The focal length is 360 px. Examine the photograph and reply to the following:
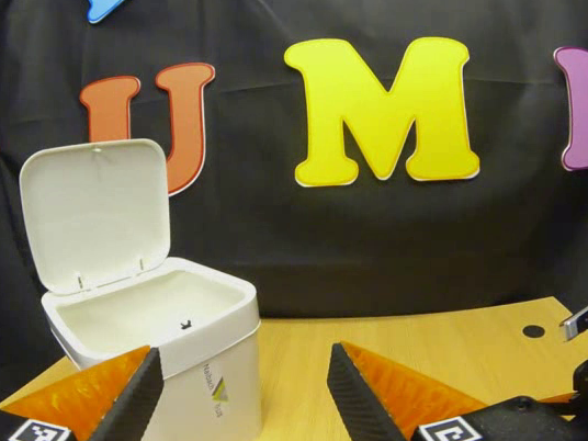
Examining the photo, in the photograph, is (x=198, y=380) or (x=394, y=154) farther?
(x=394, y=154)

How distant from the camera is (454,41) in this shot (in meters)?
0.531

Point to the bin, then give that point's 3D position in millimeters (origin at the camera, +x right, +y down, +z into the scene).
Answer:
[185, 361], at (-95, 148, 287)

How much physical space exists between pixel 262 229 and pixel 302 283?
0.488 feet

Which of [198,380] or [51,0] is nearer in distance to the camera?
[198,380]

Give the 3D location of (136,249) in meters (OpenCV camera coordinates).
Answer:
(-0.202, 0.045, 0.420)

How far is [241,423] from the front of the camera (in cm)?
37.7

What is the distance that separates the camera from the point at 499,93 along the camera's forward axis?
53.9cm

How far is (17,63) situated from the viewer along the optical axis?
0.576m

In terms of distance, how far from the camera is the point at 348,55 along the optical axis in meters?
0.563

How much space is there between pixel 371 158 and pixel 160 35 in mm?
510

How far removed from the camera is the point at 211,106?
0.619 metres

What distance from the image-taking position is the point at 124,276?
0.409 meters

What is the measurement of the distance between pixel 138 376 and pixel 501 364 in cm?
64.7

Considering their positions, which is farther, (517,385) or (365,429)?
(517,385)

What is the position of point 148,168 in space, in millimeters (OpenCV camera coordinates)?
(-181, -74, 407)

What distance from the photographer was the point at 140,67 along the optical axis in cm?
61.5

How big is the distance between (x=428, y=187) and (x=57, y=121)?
80.4 cm
